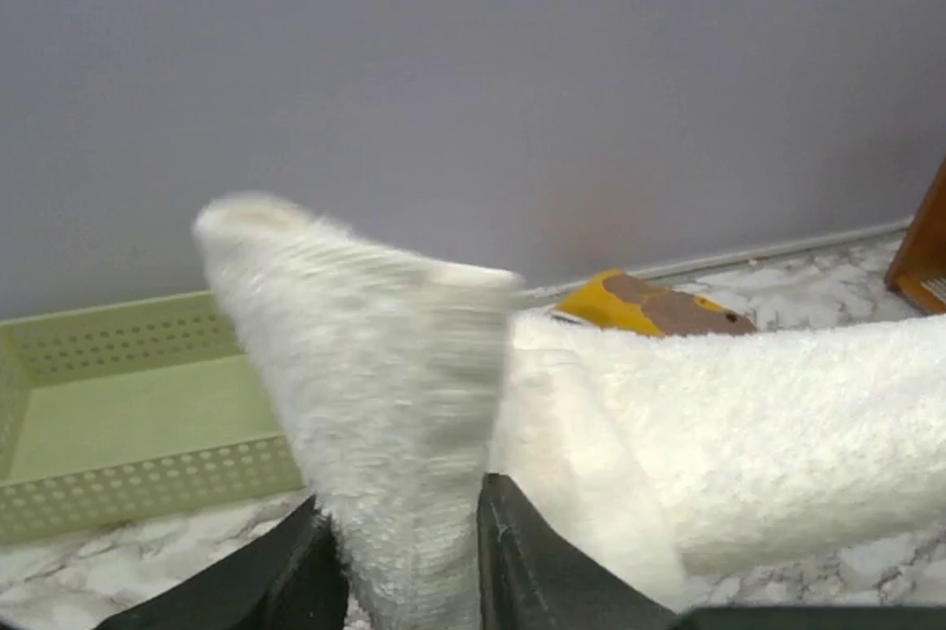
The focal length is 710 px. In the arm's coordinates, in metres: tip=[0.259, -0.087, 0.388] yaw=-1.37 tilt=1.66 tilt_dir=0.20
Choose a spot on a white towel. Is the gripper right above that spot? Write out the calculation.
White towel: at (710, 456)
Spot straight below the gripper: (415, 488)
Gap right in the picture ≈ 0.070 m
Gap up in the picture ≈ 0.016 m
Picture right, in the arm's axes = (cos(yaw), sin(yaw)) = (cos(-1.37), sin(-1.37)) = (0.199, -0.980)
Picture up, in the arm's axes = (-sin(yaw), cos(yaw)) = (0.980, 0.199)
Move = gap right * picture right + gap up * picture up = 0.070 * (0.199, -0.980) + 0.016 * (0.980, 0.199) = (0.030, -0.065) m
Target = tip + move = (0.259, -0.087) + (0.030, -0.065) = (0.289, -0.152) m
Length of the move = sqrt(0.030^2 + (-0.065)^2) = 0.072 m
Lined up (within 0.02 m)? 0.072 >= 0.02, so no
